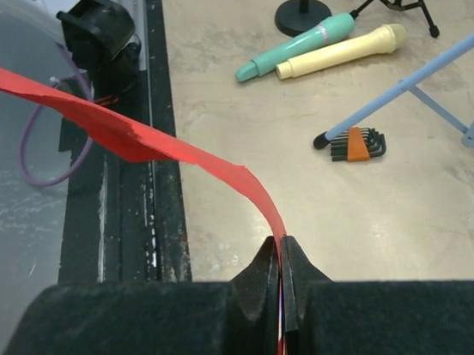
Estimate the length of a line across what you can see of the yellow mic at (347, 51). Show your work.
Actual span ≈ 23.3 cm
Edges: (279, 77), (405, 31)
Apparent span = √((405 − 279)² + (77 − 31)²) = 134 px
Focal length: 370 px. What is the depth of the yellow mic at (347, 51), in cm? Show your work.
Distance from the camera = focal length × actual span ÷ apparent span = 370 × 23.3 ÷ 134 = 64.3 cm
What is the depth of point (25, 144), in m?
0.54
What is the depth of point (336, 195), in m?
0.50
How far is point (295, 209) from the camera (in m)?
0.49
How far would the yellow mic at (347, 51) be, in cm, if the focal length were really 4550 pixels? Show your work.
Distance from the camera = focal length × actual span ÷ apparent span = 4550 × 23.3 ÷ 134 = 791.2 cm
